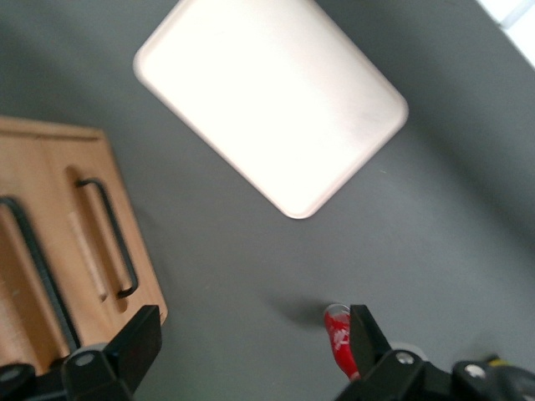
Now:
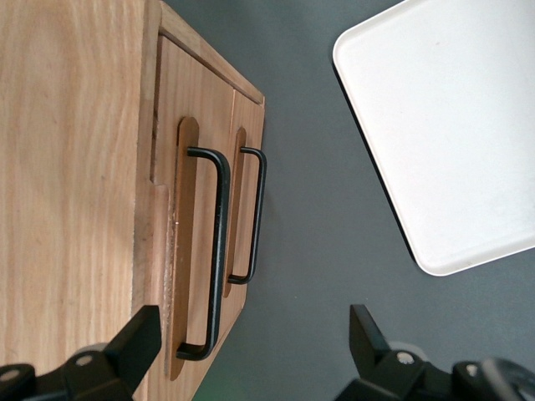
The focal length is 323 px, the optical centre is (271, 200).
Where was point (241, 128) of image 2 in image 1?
[69, 166]
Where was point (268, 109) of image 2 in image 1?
[112, 137]
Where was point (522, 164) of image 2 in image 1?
[327, 102]
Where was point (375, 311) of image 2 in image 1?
[275, 268]
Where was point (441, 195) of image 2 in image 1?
[279, 151]
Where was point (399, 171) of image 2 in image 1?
[238, 146]
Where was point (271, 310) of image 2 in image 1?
[193, 307]
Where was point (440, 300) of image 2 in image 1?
[320, 235]
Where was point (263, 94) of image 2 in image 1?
[98, 128]
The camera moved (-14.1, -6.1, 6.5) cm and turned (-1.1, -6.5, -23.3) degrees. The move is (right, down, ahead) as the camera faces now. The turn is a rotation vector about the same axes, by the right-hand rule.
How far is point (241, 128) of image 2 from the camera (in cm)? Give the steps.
Same point in image 1: (69, 166)
Lens distortion: small
With the camera's turn undone = (69, 166) rotated by (1.1, 6.5, 23.3) degrees = (144, 96)
Shift in x = 144 - 241 = -97 px
Pixels from centre = 144 - 271 = -127 px
Depth = (focal length × move right - pixels from centre × move ahead) / shift = (323 × (-14.1) - (-127) × 6.5) / (-97) = (-4554.3 - (-825.5)) / (-97) = -3728.8 / (-97) = 38.4 cm
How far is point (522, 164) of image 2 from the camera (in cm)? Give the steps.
Same point in image 1: (327, 102)
Lens distortion: small
With the camera's turn undone = (327, 102) rotated by (1.1, 6.5, 23.3) degrees = (402, 131)
Shift in x = 402 - 522 = -120 px
Pixels from centre = 402 - 271 = 131 px
Depth = (focal length × move right - pixels from centre × move ahead) / shift = (323 × (-14.1) - 131 × 6.5) / (-120) = (-4554.3 - 851.5) / (-120) = -5405.8 / (-120) = 45.0 cm
